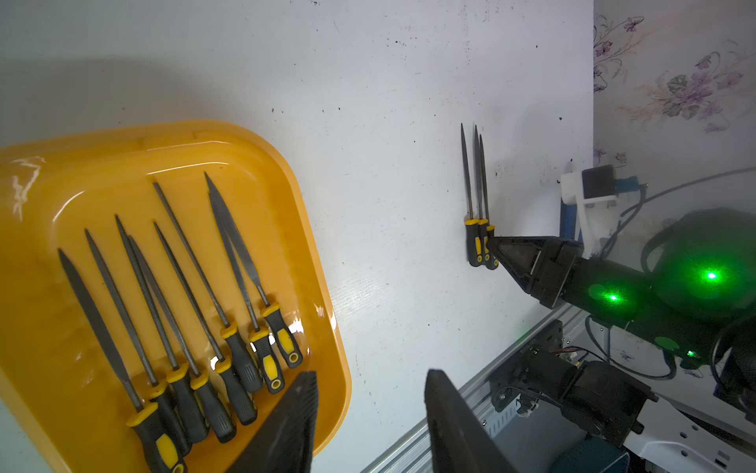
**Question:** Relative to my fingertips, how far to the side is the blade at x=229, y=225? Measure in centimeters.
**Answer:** 11.9 centimeters to the left or so.

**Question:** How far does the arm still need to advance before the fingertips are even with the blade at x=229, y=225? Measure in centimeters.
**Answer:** Approximately 13.7 centimeters.

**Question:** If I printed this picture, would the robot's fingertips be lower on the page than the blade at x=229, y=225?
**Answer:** Yes.

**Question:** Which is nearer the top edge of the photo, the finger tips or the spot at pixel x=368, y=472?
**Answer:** The finger tips are nearer the top of the photo than the spot at pixel x=368, y=472.

